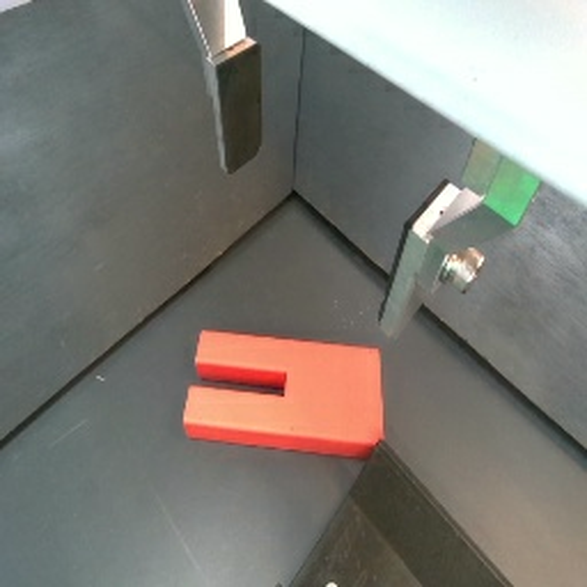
Q: Which one is more in the foreground, pixel x=205, y=37 or pixel x=319, y=374?
a: pixel x=205, y=37
b: pixel x=319, y=374
A: a
Q: Is pixel x=228, y=35 or is pixel x=489, y=462 the farther one from the camera?
a: pixel x=489, y=462
b: pixel x=228, y=35
A: a
Q: For this image, determine the depth of pixel x=340, y=480.
a: 12.5 centimeters
b: 27.3 centimeters
A: b
Q: In terms of depth, which comes first from the camera: pixel x=365, y=315 or pixel x=145, y=535?
a: pixel x=365, y=315
b: pixel x=145, y=535
A: b
Q: Give the 3D distance separating pixel x=340, y=480 and pixel x=228, y=35.
a: 23.4 centimeters
b: 47.2 centimeters
c: 5.7 centimeters
d: 11.6 centimeters
A: a
Q: Roughly how far is pixel x=319, y=374 from pixel x=365, y=315 in the actual scene?
a: 14.9 centimeters
b: 8.1 centimeters
A: b
